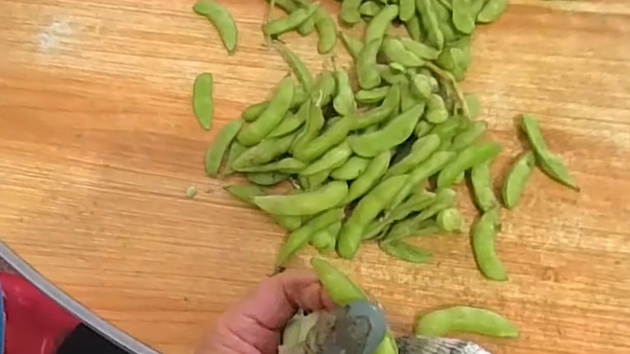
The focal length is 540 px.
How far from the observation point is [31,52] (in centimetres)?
36.4

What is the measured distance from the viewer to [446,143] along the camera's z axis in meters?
0.360

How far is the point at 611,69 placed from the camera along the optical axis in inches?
16.42

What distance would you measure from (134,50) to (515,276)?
0.953 ft

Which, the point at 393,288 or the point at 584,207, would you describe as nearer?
the point at 393,288

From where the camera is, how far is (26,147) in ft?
1.079

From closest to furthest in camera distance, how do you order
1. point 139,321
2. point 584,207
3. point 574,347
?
point 139,321 → point 574,347 → point 584,207

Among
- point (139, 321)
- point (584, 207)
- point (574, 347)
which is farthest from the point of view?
point (584, 207)

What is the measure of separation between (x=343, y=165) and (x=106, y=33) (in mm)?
203

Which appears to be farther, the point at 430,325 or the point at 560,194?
the point at 560,194

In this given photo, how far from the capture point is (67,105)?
0.349 m

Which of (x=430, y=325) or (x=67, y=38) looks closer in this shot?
(x=430, y=325)

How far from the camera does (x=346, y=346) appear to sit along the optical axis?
0.217 metres

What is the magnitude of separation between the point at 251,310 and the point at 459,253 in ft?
0.475

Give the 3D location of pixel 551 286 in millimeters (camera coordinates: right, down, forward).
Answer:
(134, 64, 331)

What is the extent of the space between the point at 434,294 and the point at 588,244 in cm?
10.0

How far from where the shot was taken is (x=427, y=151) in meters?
0.330

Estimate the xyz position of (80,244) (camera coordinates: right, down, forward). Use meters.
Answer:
(-0.138, 0.040, 0.301)

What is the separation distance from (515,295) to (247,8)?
0.267m

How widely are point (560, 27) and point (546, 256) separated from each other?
18.5cm

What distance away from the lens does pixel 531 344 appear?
312 millimetres

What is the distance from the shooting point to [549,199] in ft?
1.182

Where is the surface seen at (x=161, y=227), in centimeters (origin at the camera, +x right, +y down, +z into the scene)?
(-9.3, 3.0, 31.4)
